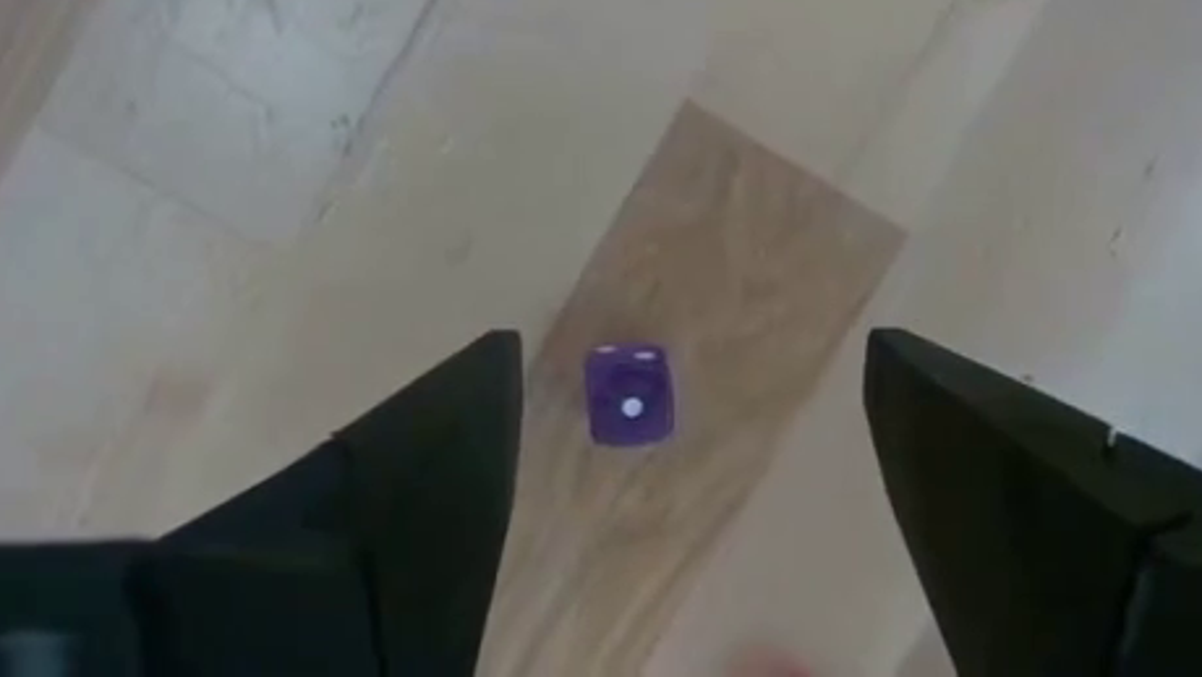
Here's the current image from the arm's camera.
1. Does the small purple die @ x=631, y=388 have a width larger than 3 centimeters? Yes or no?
No
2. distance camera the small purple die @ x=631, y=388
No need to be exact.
About 0.14 meters.
